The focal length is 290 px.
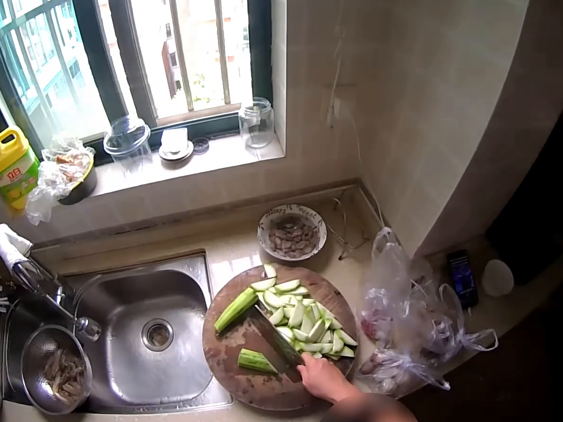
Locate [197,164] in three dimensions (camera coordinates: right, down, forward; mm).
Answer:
(-209, -114, 693)

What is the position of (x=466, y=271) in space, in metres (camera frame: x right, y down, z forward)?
(0.515, 0.172, 0.682)

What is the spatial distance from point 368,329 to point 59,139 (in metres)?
0.912

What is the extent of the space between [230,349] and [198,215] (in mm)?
379

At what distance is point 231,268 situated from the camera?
5.153 feet

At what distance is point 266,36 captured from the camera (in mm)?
571

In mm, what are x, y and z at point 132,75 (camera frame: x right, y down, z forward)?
(-367, -331, 588)

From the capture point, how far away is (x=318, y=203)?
0.817 metres

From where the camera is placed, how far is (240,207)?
79.3cm

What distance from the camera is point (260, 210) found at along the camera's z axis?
0.807 m

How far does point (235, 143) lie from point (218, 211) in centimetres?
19.1

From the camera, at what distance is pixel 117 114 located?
612 mm

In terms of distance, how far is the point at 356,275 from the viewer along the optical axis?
0.705m

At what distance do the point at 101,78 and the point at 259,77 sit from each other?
0.386 meters

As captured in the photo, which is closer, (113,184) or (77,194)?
(77,194)

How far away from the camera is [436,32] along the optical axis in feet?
1.241

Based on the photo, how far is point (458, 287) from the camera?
648 mm

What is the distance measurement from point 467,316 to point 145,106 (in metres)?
1.011

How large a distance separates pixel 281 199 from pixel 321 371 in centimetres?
48.3
